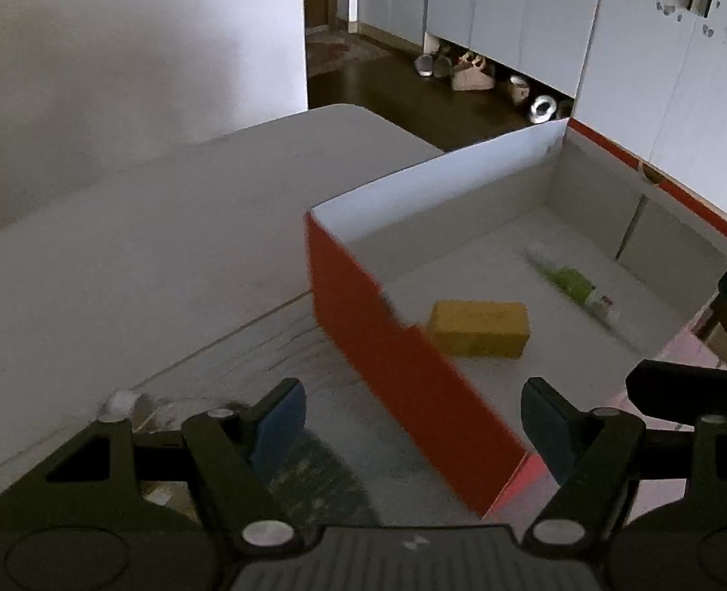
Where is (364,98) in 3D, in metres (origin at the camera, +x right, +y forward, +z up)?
(-0.010, 2.250, 0.944)

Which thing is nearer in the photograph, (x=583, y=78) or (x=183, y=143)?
(x=183, y=143)

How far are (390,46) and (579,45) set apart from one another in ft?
4.272

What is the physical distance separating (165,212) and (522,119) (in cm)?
203.6

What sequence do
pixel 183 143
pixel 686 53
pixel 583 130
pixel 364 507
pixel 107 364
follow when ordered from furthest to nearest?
pixel 686 53, pixel 183 143, pixel 583 130, pixel 107 364, pixel 364 507

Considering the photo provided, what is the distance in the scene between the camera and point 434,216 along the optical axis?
0.401 metres

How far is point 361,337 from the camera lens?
0.332m

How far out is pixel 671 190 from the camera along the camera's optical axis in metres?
0.351

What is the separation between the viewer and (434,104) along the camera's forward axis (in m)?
2.227

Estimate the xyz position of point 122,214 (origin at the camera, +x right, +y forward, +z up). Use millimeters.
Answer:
(-267, 493, 84)

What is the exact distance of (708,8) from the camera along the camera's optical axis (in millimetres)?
1197

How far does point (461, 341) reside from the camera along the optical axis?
0.355 meters

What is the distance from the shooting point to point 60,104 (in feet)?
3.096

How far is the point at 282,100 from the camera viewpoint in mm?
1355

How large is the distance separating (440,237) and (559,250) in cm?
12.5

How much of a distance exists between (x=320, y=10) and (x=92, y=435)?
3.302 meters

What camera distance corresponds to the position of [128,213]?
49.5 centimetres

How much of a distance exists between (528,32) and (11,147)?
2.048m

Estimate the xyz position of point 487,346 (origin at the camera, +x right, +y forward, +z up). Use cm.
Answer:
(9.1, 35.8, -3.8)

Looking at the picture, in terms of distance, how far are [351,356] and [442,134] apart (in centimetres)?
186.2

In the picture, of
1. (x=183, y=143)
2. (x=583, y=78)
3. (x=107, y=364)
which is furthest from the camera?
(x=583, y=78)

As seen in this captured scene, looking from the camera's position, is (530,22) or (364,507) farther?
(530,22)

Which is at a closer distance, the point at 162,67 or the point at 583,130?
the point at 583,130
